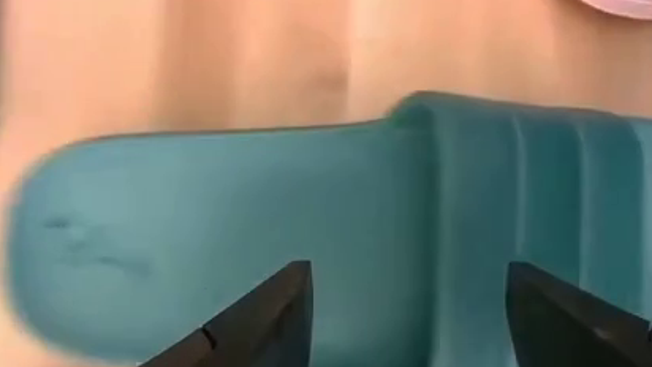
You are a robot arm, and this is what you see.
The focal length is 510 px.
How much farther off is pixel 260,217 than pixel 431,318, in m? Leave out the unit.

0.022

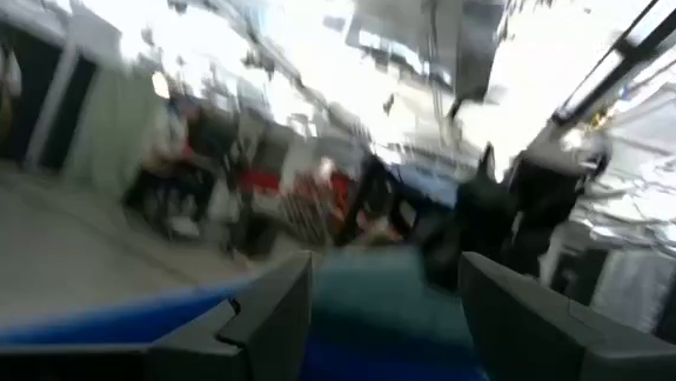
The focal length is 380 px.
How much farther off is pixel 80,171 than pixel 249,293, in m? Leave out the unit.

4.805

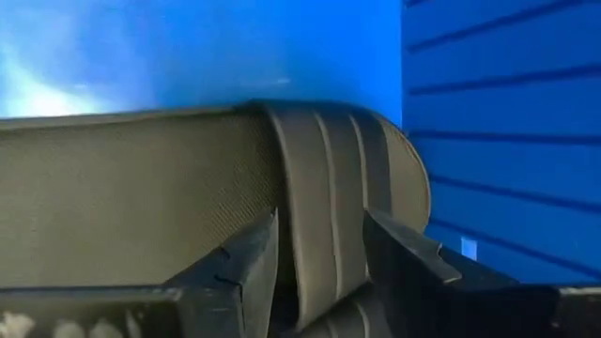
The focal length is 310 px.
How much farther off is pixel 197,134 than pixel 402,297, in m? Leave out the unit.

0.070

